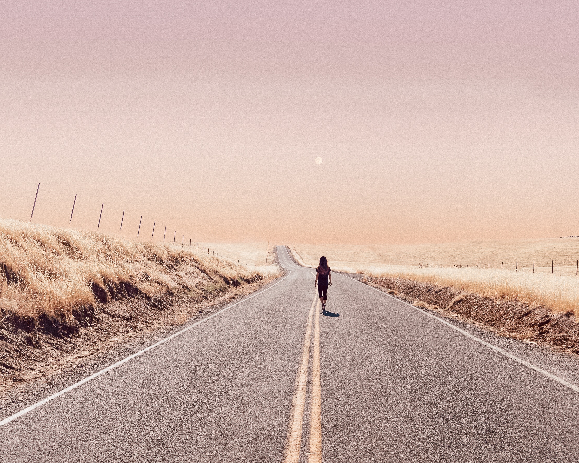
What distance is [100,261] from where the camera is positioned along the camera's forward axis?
1492cm

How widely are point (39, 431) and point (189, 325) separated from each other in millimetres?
7118

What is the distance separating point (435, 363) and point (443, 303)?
1047 centimetres

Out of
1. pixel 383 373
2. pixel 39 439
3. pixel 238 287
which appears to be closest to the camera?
pixel 39 439

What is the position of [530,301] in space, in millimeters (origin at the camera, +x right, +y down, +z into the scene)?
(7406, 2149, 11941)

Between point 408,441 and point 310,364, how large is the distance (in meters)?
3.03

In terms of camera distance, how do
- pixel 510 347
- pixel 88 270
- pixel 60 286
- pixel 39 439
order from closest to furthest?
pixel 39 439
pixel 510 347
pixel 60 286
pixel 88 270

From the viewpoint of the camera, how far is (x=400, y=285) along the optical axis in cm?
2497

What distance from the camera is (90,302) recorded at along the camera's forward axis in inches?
432

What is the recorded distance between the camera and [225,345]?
8.40 meters

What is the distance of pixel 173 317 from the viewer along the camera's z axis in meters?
13.4

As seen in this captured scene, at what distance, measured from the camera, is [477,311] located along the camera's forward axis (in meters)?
13.5

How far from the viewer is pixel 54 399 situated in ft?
17.3

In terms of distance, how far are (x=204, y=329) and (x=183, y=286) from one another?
8.58 meters

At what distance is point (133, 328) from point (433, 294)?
13884mm

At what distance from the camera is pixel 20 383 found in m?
6.15

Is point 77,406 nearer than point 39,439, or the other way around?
point 39,439

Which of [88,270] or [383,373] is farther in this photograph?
[88,270]

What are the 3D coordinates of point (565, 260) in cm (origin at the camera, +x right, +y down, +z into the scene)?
(4934, 523, 6940)

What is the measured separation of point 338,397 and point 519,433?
2.09 m

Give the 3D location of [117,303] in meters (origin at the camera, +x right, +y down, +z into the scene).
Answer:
(-5.75, 2.42, 12.45)

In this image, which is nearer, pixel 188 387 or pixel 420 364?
pixel 188 387

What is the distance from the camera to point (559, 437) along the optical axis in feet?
13.6
